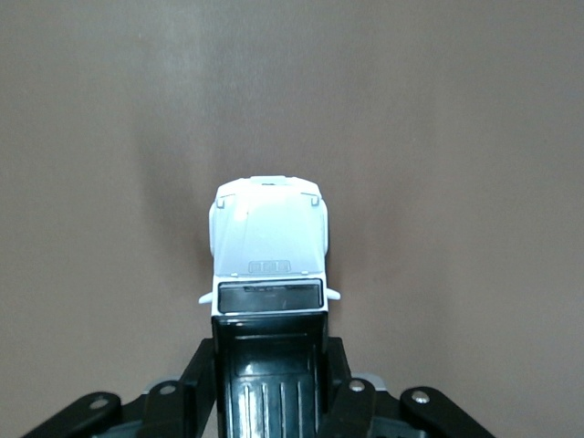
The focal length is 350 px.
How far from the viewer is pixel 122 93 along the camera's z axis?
6.46 inches

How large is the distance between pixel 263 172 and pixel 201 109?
0.136ft

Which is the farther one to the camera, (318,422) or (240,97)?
(240,97)

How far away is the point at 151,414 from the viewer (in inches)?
3.89

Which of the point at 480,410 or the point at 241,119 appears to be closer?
the point at 241,119

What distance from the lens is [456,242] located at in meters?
0.182

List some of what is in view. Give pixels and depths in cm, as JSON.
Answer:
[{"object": "white jeep toy", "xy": [268, 246], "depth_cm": 14.6}]

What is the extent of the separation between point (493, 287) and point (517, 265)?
1.7 centimetres

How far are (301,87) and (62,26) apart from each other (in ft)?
0.367

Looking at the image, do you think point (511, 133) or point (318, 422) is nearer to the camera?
point (318, 422)

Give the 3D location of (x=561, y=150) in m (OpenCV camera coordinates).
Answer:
(0.137, -0.037, 0.180)

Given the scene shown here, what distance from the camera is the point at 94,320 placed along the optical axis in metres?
0.174

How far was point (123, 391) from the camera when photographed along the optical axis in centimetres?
17.9

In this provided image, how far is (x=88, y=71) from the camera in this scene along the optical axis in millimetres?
162

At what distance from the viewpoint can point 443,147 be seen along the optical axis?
17.6 centimetres

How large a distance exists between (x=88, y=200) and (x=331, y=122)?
0.122m

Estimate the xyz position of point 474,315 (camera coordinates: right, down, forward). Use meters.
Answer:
(0.096, 0.049, 0.187)

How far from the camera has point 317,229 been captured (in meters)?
0.151
